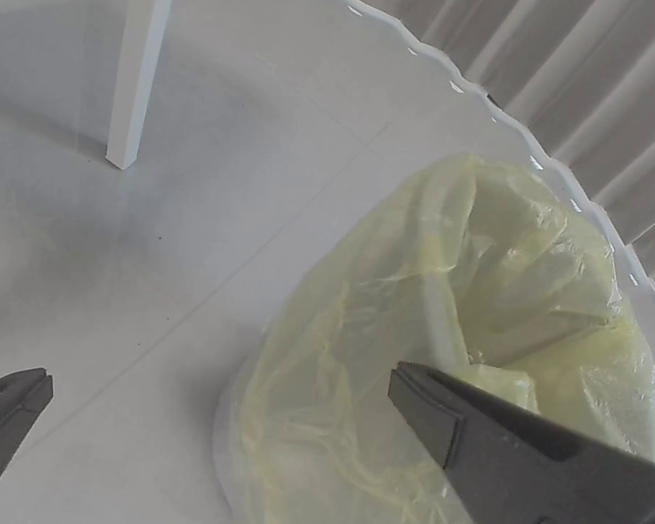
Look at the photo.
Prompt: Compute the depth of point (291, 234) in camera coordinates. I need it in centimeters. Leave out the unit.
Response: 44.5

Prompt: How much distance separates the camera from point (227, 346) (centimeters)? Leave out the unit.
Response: 33.8

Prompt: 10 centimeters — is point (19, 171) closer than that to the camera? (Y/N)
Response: N

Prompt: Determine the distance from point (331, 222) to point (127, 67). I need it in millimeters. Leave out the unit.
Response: 312

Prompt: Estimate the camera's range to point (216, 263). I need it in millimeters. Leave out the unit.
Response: 370

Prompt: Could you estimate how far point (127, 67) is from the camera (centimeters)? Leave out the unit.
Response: 25.8

